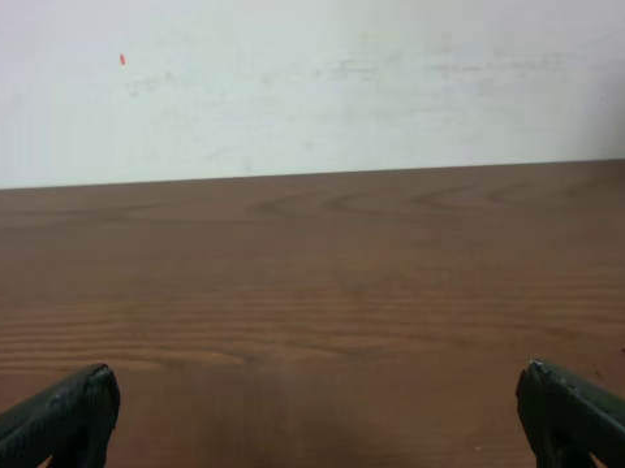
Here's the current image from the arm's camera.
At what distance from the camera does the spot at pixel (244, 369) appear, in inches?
12.1 in from the camera.
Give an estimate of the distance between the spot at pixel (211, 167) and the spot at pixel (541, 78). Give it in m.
About 0.452 m, straight-line.
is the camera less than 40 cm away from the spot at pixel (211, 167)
No
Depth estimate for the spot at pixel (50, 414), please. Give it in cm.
That's 7.3 cm.
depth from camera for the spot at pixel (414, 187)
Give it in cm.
Close to 55.4 cm.
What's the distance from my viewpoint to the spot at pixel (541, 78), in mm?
About 547 mm.
